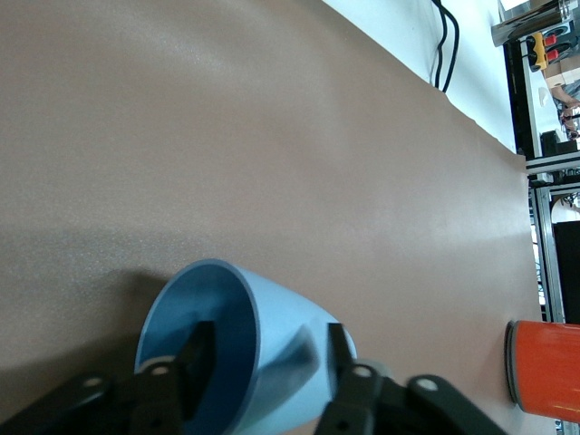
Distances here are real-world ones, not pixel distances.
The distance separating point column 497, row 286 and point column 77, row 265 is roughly 757 millimetres.
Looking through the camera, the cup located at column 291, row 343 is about 136 millimetres away.
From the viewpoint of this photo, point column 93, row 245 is 161 millimetres away.
